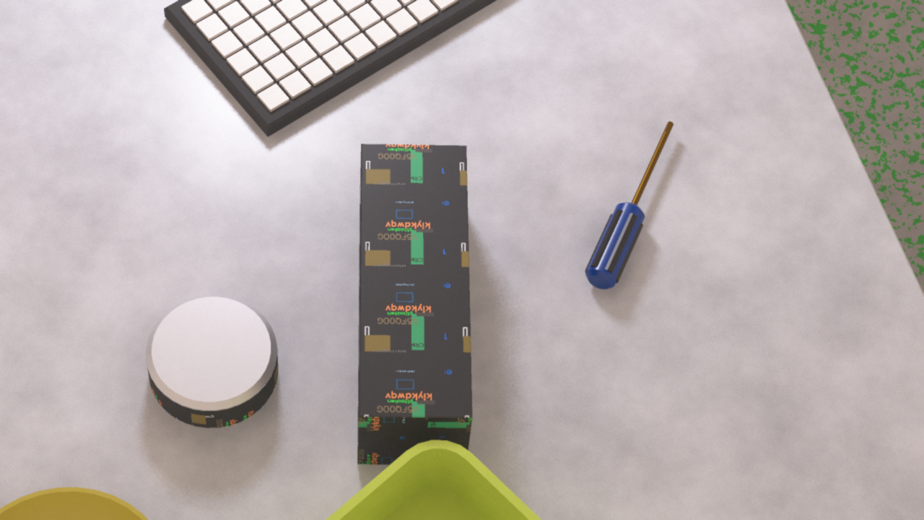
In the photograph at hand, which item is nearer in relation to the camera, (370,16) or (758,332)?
(758,332)

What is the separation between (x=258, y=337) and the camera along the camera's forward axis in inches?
53.51

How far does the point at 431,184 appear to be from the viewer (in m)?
1.382

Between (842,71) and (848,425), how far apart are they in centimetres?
137.2

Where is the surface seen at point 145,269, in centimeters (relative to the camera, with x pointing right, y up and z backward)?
(-21.5, -0.6, -142.1)

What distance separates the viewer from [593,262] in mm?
1418

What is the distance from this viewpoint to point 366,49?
1502 millimetres

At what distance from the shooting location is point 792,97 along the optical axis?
1.521m

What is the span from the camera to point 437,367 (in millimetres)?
1313

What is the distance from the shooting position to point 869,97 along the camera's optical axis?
2.675 m

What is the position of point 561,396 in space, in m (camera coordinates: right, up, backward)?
(0.066, -0.090, -1.389)

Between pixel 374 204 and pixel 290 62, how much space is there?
17.6cm

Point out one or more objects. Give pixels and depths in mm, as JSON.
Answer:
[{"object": "box", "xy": [413, 300], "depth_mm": 1337}]

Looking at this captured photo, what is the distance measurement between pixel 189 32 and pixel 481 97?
216mm

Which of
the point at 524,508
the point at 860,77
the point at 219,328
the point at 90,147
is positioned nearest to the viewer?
the point at 524,508

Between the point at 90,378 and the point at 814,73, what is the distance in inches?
22.42

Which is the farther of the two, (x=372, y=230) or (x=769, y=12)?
(x=769, y=12)

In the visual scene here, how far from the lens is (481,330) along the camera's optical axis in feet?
4.628
